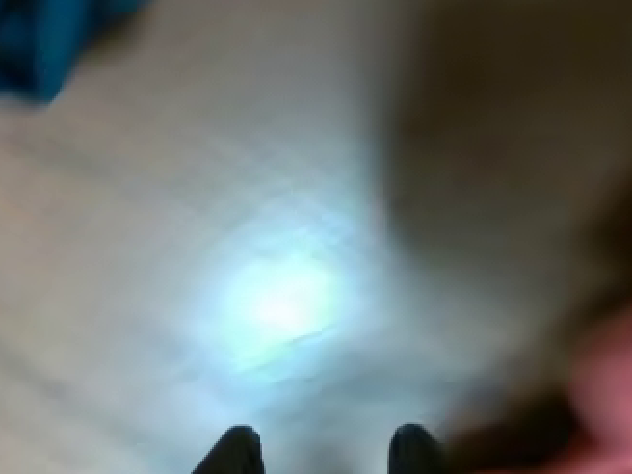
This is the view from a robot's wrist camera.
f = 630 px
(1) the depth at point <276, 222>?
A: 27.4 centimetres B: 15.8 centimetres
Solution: B
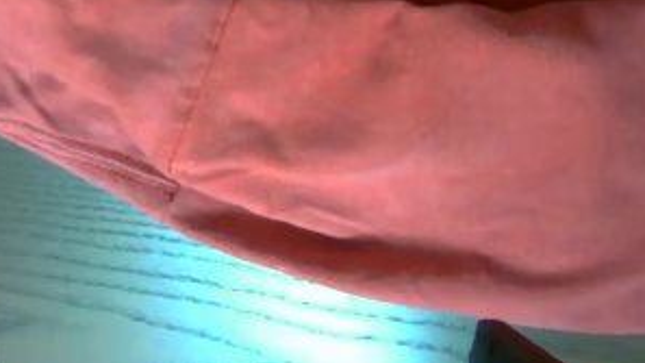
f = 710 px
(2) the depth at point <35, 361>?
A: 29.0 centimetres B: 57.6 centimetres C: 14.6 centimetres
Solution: A
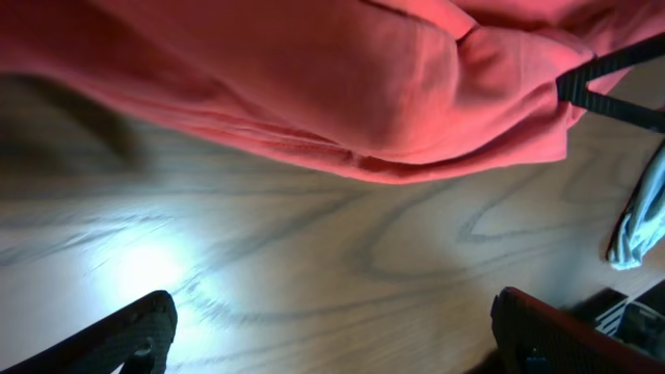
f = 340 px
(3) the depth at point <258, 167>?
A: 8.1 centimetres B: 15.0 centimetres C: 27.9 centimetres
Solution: B
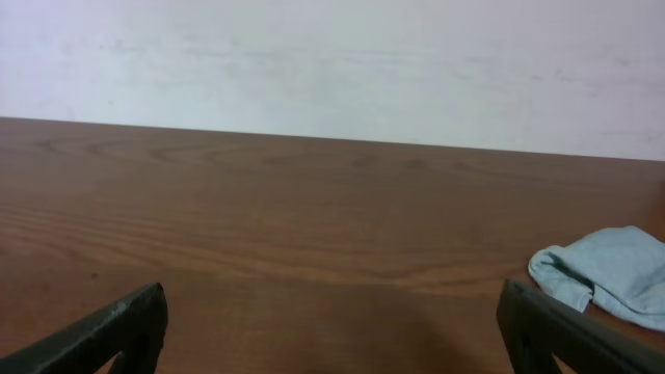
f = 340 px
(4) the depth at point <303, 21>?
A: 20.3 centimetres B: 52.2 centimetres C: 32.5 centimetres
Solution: B
